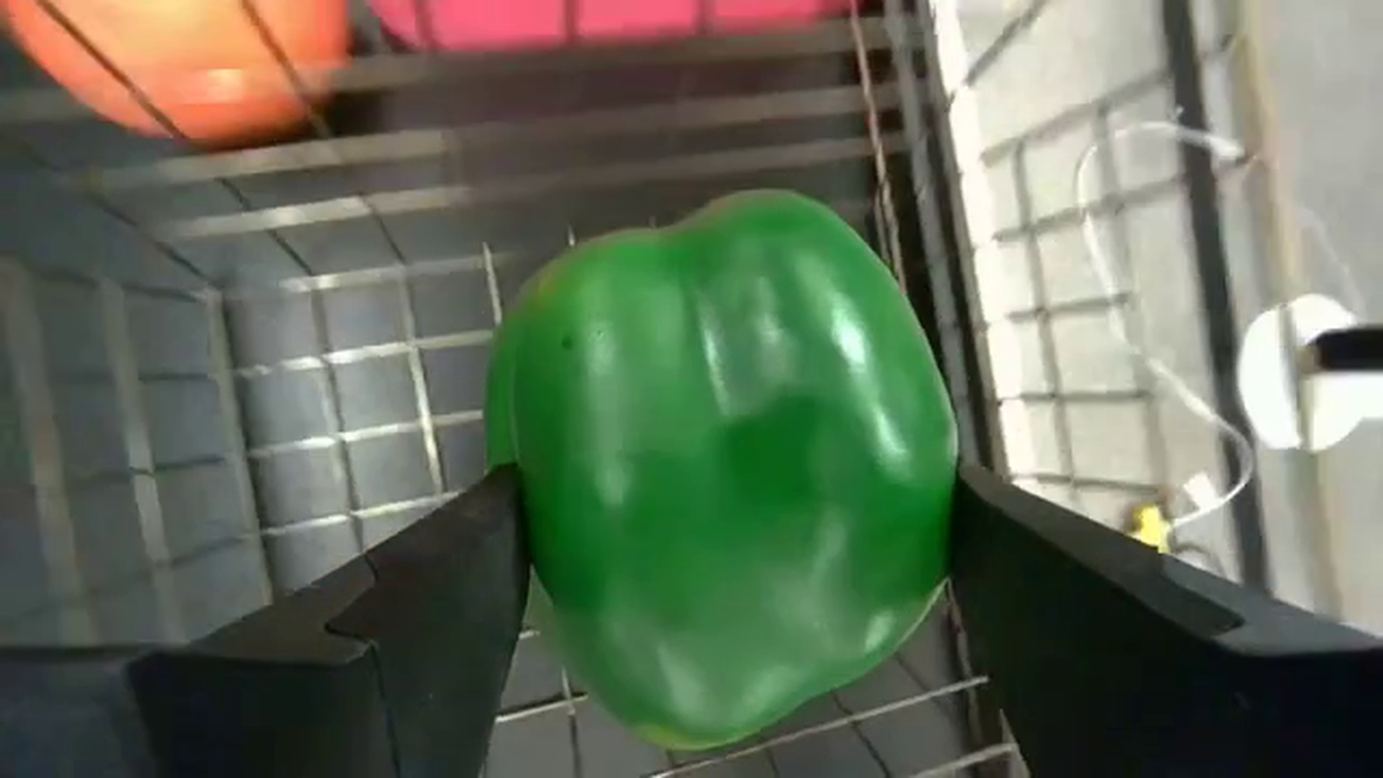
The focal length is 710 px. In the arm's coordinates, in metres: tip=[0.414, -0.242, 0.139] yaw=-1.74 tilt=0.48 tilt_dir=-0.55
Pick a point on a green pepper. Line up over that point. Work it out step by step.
Green pepper: pixel (724, 452)
Going straight down, the gripper lands at: (756, 504)
Gap right in the image ≈ -0.008 m
Gap up in the image ≈ 0.008 m
Image right, in the arm's axes = (cos(yaw), sin(yaw)) = (cos(-1.74), sin(-1.74)) = (-0.168, -0.986)
Image up, in the arm's axes = (-sin(yaw), cos(yaw)) = (0.986, -0.168)
Move = gap right × image right + gap up × image up = -0.008 × (-0.168, -0.986) + 0.008 × (0.986, -0.168) = (0.009, 0.007) m
Target = tip + move = (0.414, -0.242) + (0.009, 0.007) = (0.423, -0.235) m
Length of the move = √(0.009² + 0.007²) = 0.011 m
Lined up to begin with (within 0.02 m)? 0.011 < 0.02, so yes
